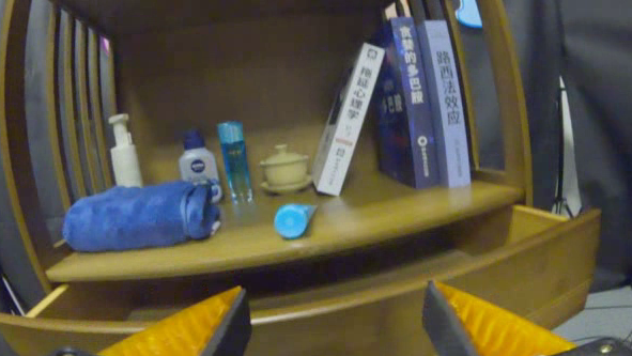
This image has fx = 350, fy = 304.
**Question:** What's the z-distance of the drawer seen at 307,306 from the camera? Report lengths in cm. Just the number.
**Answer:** 22.0

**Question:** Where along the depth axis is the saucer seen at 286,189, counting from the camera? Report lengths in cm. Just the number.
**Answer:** 55.6

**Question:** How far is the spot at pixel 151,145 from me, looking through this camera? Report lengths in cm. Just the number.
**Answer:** 59.2

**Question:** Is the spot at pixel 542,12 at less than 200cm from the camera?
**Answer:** Yes.

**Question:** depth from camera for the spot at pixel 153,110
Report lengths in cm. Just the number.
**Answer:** 58.3

